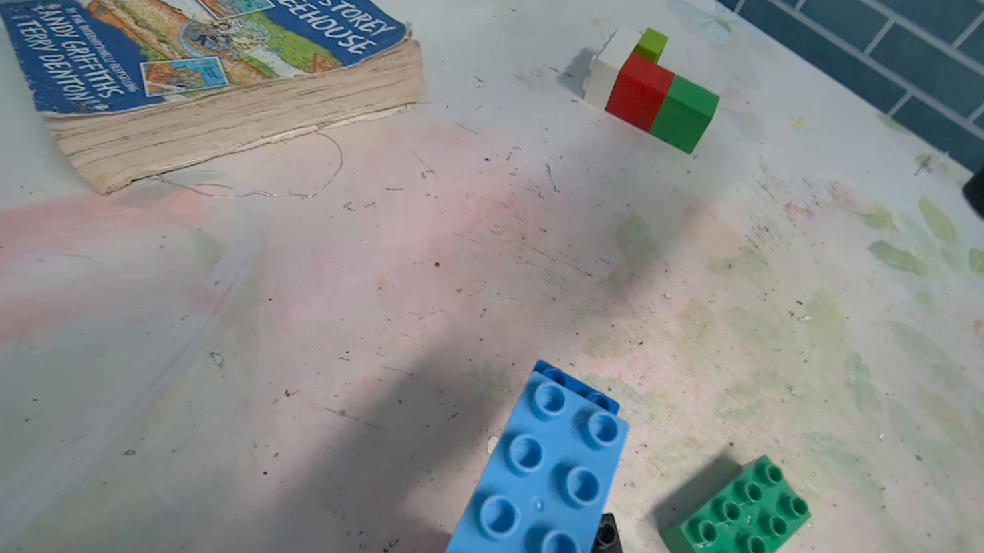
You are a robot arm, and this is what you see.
At a 2 in opening, is the red square seen at 642,87 narrow enough for the gripper fingers? (yes/no)

Yes

vertically in the picture, does the red square seen at 642,87 go down or up to reach the green square brick seen at 735,531?

down

which way would the green square brick seen at 735,531 have to go, left or right, to be in the middle of the frame horizontally?

left

The green square brick seen at 735,531 is staying where it is; to get the red square seen at 642,87 there, must it go farther from the camera or closer to it?

closer

